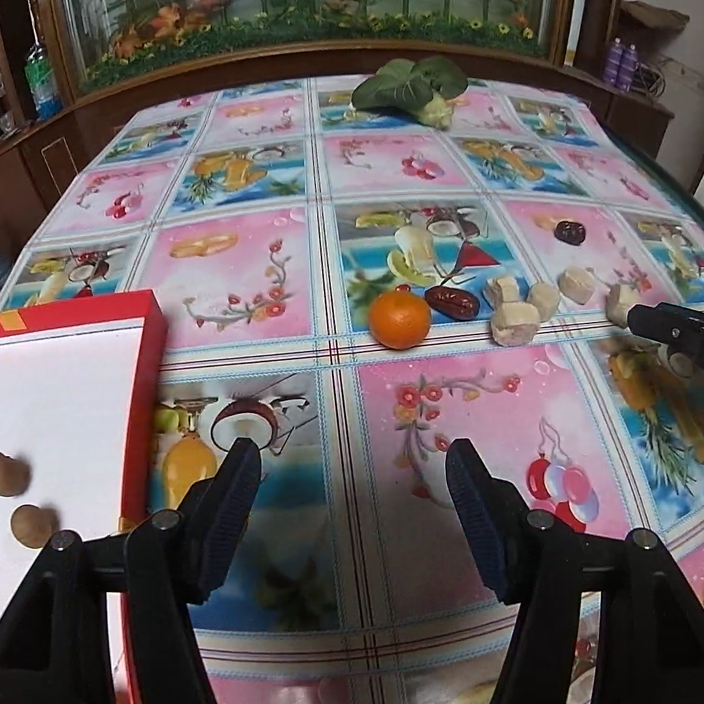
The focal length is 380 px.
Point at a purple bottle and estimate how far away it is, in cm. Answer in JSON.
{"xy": [608, 73], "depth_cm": 92.5}
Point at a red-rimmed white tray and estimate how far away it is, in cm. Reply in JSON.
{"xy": [55, 387], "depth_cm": 17.6}
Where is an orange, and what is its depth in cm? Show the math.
Position in the image: (399, 317)
Edges: (367, 320), (430, 320)
Size in the image = 430 - 367 = 63 px
Physical size ≈ 3.2 cm
Depth = focal length × physical size / size in the image = 380 × 3.2 / 63 = 19.3 cm
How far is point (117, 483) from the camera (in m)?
0.149
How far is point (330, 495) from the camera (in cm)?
15.6
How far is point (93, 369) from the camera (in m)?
0.186
